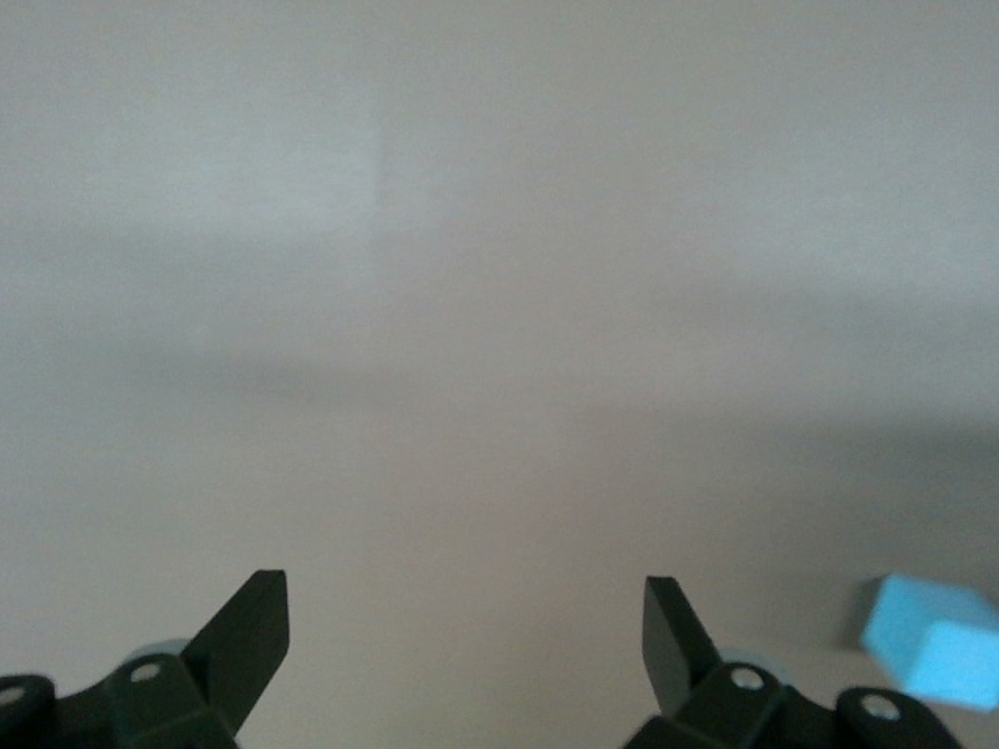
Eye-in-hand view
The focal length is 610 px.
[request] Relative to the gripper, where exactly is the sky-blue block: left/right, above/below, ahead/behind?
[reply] 29.1 centimetres right, 12.3 centimetres down, 22.1 centimetres forward
